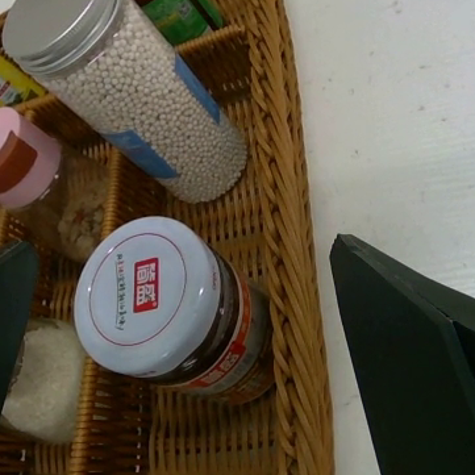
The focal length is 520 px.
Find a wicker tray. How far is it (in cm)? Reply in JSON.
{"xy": [142, 440], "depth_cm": 26.6}
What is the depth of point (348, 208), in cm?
28.8
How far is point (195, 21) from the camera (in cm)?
34.0
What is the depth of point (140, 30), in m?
0.23
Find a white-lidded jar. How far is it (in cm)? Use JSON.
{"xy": [166, 315], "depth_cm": 18.7}
